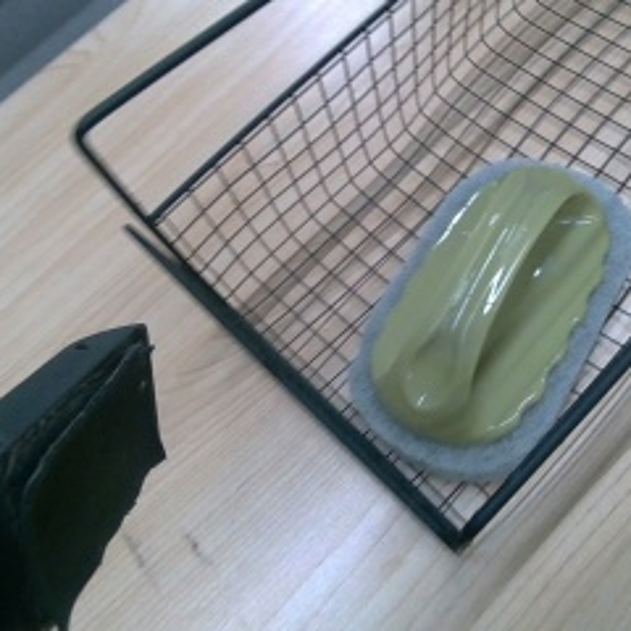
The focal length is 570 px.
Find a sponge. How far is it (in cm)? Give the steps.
Pixel: (469, 450)
Endpoints: (415, 464), (563, 168)
Size in the image = sqrt((563 - 415)**2 + (464 - 168)**2) = 331 px
Actual size ~ 12.3 cm
Depth = focal length * actual size / size in the image = 570 * 12.3 / 331 = 21.2 cm
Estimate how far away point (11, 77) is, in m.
1.260
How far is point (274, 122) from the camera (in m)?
0.311
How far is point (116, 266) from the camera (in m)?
0.292
